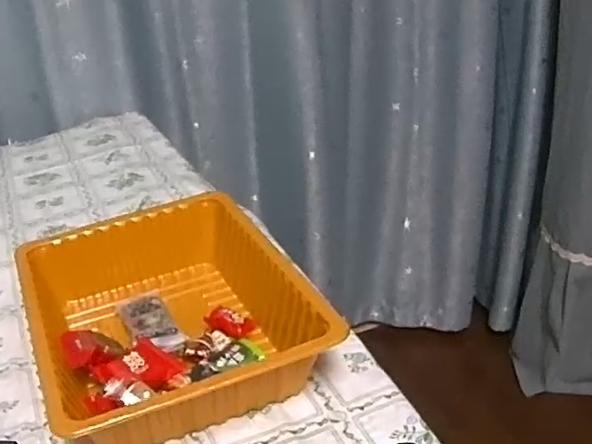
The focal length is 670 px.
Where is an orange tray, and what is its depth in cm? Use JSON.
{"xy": [200, 254], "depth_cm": 66.9}
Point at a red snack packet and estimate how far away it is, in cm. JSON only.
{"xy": [225, 317], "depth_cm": 56.4}
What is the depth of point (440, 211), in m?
1.482
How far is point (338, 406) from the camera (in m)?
0.487
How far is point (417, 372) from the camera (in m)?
1.583
